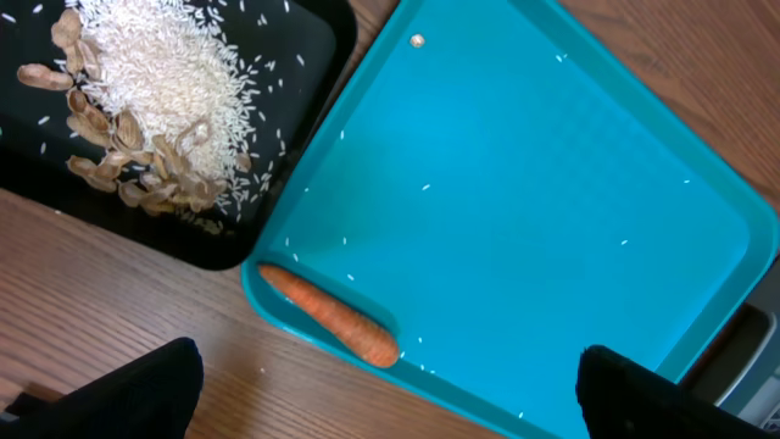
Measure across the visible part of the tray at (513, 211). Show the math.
True size ≈ 30.1 cm
Edges: (416, 393), (626, 70)
Apparent size = √((626 - 416)² + (393 - 70)²) = 385 px
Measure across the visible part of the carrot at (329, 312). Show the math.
True size ≈ 12.5 cm
Edges: (262, 264), (397, 361)
Apparent size = √((397 - 262)² + (361 - 264)²) = 166 px
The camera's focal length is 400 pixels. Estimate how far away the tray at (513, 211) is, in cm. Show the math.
Distance from the camera = focal length × true size / apparent size = 400 × 30.1 / 385 = 31.3 cm
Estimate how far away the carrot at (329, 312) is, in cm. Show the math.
Distance from the camera = focal length × true size / apparent size = 400 × 12.5 / 166 = 30.1 cm
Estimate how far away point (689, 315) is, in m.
0.380
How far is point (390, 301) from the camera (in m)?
0.317
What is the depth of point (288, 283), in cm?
28.2
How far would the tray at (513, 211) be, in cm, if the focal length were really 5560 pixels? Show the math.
Distance from the camera = focal length × true size / apparent size = 5560 × 30.1 / 385 = 434.7 cm
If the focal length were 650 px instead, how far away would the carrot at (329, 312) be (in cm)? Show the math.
Distance from the camera = focal length × true size / apparent size = 650 × 12.5 / 166 = 48.9 cm
